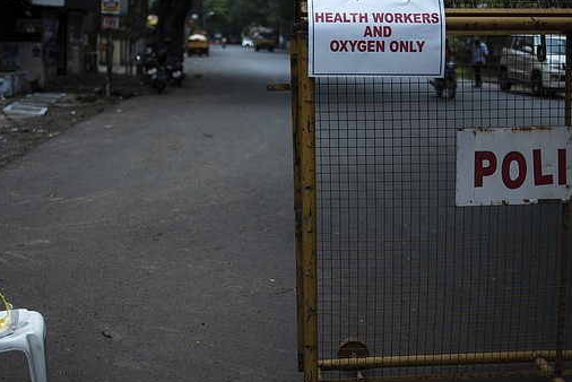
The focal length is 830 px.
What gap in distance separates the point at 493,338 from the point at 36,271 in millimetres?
3688

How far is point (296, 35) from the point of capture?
3.76m

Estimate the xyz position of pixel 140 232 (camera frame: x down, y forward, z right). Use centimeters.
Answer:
(40, 813, -142)

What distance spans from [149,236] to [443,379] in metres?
4.25

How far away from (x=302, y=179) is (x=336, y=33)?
2.21ft

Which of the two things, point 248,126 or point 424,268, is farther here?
point 248,126

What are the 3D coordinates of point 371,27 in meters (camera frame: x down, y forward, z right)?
(-0.72, 3.63, 0.37)

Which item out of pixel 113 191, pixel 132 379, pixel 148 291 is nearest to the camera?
pixel 132 379

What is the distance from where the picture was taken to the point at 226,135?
49.2ft

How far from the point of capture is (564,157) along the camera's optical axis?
159 inches

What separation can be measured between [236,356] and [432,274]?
91.2 inches

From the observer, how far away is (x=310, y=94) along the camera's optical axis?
3.68 meters

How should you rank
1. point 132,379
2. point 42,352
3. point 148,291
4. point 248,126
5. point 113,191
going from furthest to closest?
point 248,126, point 113,191, point 148,291, point 132,379, point 42,352

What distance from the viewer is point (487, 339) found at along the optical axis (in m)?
5.34

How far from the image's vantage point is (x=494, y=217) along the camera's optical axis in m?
8.89

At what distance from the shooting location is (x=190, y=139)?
14.4m

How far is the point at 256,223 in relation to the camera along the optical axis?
27.9ft

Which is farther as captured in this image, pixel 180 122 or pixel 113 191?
pixel 180 122

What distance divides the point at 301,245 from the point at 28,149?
10.4m

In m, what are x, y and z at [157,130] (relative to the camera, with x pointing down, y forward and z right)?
(-1.14, 15.65, -2.42)

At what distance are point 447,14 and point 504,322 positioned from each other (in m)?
2.63

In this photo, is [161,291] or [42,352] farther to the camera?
[161,291]

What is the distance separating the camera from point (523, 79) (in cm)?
473
